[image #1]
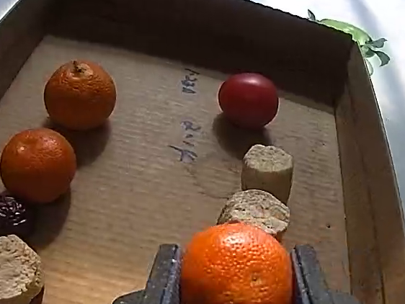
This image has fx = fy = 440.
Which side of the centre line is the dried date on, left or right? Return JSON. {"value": "left"}
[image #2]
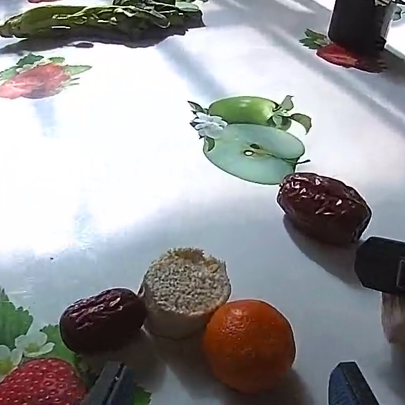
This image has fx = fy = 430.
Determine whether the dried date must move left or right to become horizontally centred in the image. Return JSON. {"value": "left"}
